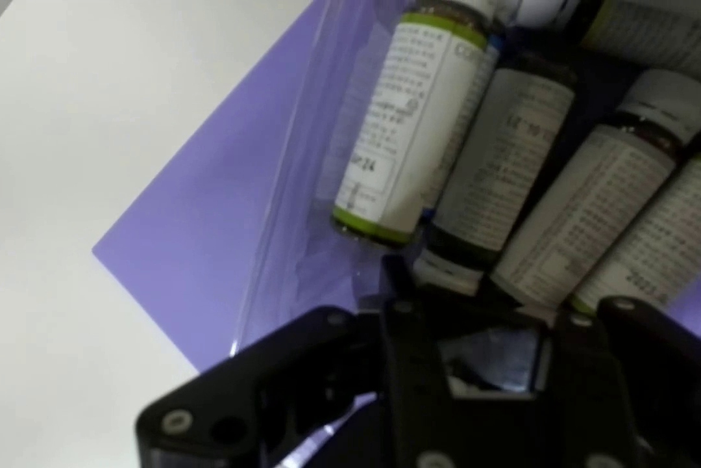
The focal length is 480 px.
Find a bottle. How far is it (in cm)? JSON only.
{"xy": [624, 161], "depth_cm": 13.2}
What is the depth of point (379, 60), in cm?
16.6
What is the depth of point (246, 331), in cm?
19.6
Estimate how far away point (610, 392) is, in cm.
8.6
